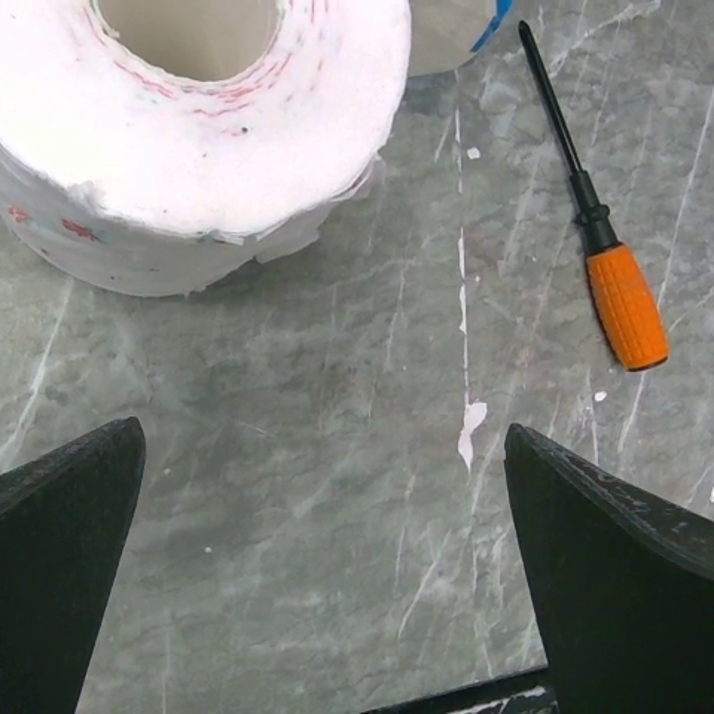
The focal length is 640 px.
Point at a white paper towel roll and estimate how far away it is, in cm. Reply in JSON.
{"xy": [176, 122], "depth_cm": 14.1}
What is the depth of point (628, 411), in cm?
34.8
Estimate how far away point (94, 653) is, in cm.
23.8
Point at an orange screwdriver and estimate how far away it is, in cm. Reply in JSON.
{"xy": [619, 286], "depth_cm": 32.0}
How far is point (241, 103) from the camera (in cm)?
14.7
